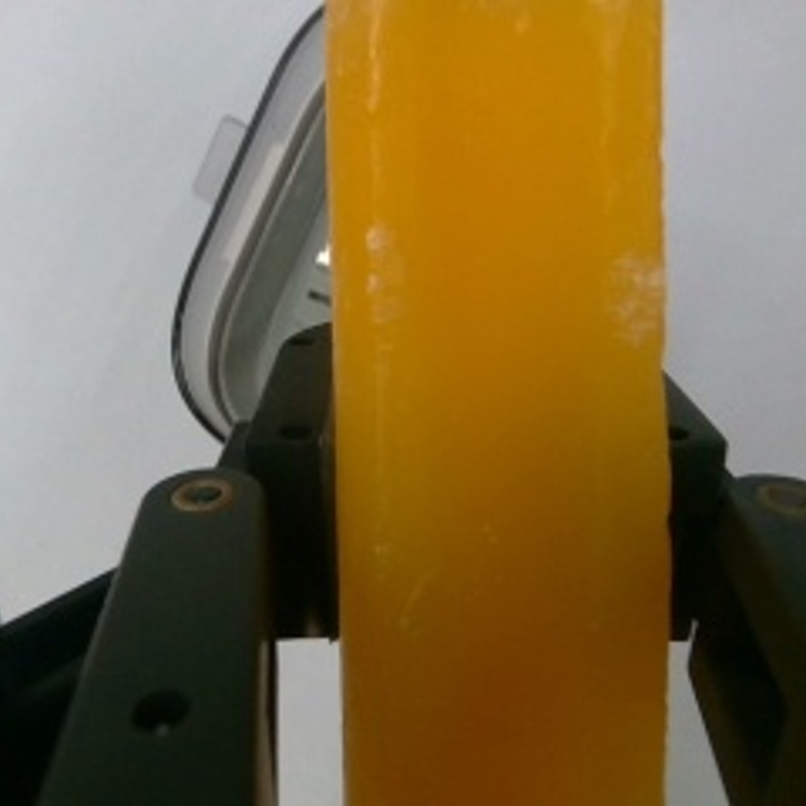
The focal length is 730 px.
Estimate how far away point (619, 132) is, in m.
0.071
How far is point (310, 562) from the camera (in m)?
0.085
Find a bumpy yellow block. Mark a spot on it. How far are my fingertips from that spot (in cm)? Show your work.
Where the fingertips would meet: at (438, 371), depth ≈ 10.8 cm
Bumpy yellow block: at (491, 92), depth ≈ 7.0 cm
Ahead = object depth − fingertip depth = 7.0 − 10.8 = -3.8 cm
Right of the fingertips ≈ 0.3 cm
Down from the fingertips ≈ -2.5 cm
Total distance = √(ahead² + right² + down²) = √((-3.8)² + 0.3² + (-2.5)²) = 4.6 cm
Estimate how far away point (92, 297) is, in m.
0.241
